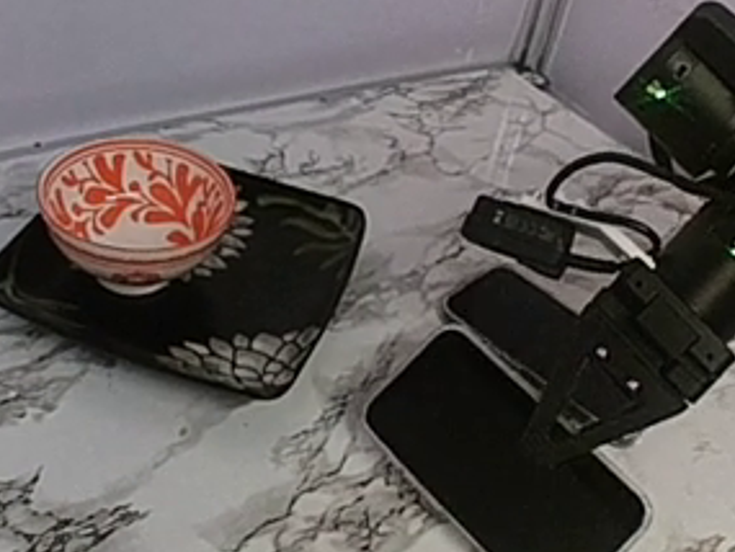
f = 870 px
The surface at (470, 530) is at a depth of 41.7 centimeters.
In this image, the surface at (390, 47) is behind the surface at (462, 349) by roughly 31.5 centimeters.
Seen from the camera, of the surface at (594, 143) and the surface at (174, 308) the further one is the surface at (594, 143).
